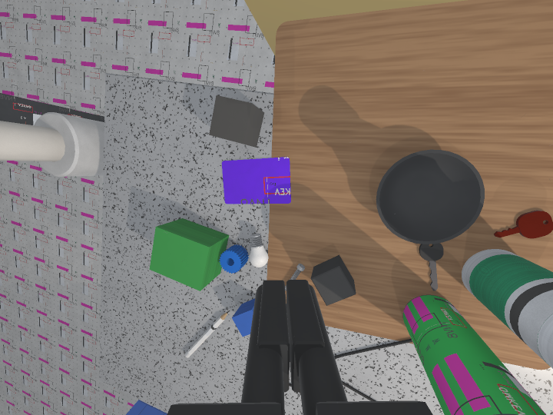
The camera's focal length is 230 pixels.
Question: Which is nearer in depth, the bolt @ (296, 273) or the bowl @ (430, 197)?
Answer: bowl

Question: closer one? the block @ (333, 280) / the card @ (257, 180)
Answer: block

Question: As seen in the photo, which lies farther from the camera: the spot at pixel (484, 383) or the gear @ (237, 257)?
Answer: gear @ (237, 257)

